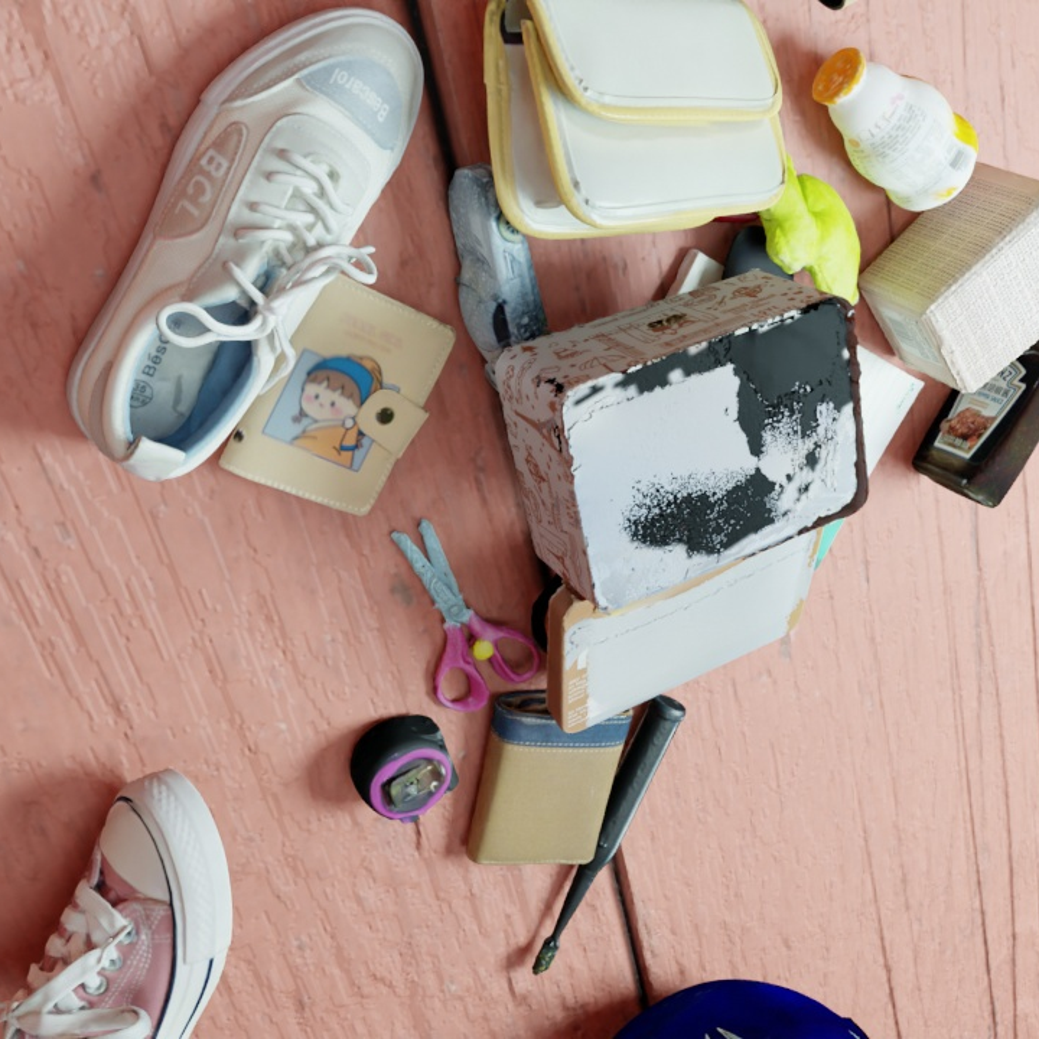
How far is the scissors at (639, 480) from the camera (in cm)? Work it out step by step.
Opposite edges: (531, 528), (756, 456)
Physical size across the view ~ 14.6 cm
Apparent size = sqrt((756 - 531)**2 + (528 - 456)**2) = 236 px
Focal length ~ 1320 px
Depth = focal length * physical size / apparent size = 1320 * 14.6 / 236 = 81.7 cm
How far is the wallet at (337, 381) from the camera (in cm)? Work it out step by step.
Opposite edges: (404, 304), (288, 493)
Physical size across the view ~ 11.5 cm
Apparent size = sqrt((404 - 288)**2 + (493 - 304)**2) = 222 px
Depth = focal length * physical size / apparent size = 1320 * 11.5 / 222 = 68.4 cm
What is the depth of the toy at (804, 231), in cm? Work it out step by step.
Opposite edges: (759, 212), (860, 264)
Physical size across the view ~ 6.6 cm
Apparent size = sqrt((860 - 759)**2 + (264 - 212)**2) = 114 px
Depth = focal length * physical size / apparent size = 1320 * 6.6 / 114 = 76.4 cm
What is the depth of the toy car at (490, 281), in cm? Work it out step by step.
Opposite edges: (469, 165), (512, 346)
Physical size across the view ~ 9.6 cm
Apparent size = sqrt((512 - 469)**2 + (346 - 165)**2) = 186 px
Depth = focal length * physical size / apparent size = 1320 * 9.6 / 186 = 68.1 cm
